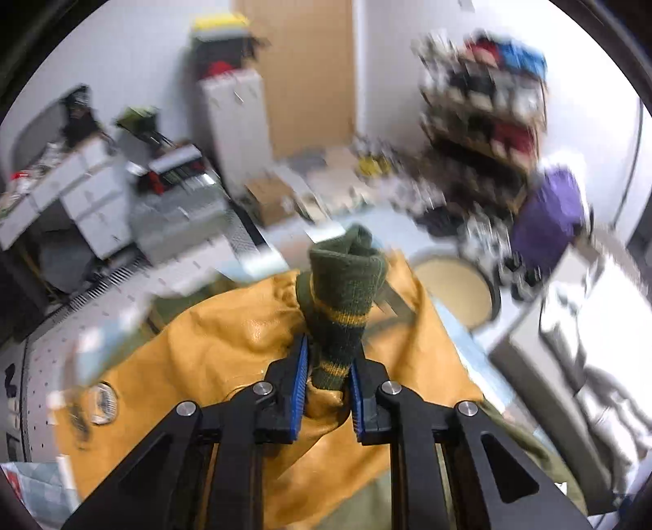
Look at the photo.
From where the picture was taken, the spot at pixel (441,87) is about 959 mm away.
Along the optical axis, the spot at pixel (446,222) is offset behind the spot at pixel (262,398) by 1022 mm.
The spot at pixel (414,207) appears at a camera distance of 1242 mm.
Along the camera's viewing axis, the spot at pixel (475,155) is 1112 mm out.
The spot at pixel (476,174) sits 1092 mm from the camera.
